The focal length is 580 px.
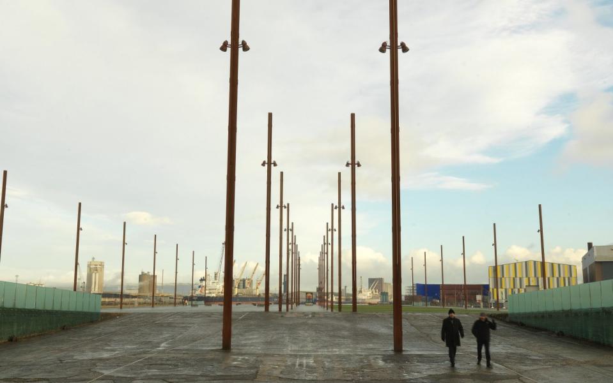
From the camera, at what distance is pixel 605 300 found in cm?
2458

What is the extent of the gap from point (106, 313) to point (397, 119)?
1355 inches

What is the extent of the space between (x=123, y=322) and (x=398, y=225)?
76.7ft

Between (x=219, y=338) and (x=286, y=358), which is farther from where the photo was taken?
(x=219, y=338)

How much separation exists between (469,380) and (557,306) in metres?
18.4

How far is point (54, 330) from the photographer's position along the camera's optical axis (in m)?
34.0

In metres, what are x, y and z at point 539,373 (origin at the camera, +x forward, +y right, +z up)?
(16.77, 6.75, -5.26)

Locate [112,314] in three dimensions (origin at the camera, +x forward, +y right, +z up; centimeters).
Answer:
(4641, -1551, -985)

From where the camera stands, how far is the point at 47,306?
33.5m

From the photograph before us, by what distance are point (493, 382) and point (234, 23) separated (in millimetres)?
17333

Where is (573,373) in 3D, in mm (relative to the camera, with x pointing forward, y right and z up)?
(16656, 7661, -5227)

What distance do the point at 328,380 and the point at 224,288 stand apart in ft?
28.5

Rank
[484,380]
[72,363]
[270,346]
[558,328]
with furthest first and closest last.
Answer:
[558,328] > [270,346] > [72,363] > [484,380]

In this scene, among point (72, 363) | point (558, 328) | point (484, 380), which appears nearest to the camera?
point (484, 380)

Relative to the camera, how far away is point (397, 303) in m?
21.9

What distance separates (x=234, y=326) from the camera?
33188mm

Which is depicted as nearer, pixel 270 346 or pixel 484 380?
pixel 484 380

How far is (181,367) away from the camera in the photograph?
694 inches

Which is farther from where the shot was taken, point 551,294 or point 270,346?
point 551,294

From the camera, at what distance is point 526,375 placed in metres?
16.2

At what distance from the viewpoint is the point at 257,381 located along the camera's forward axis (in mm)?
15258

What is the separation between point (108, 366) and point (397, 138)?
45.1 feet

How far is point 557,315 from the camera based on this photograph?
102 feet
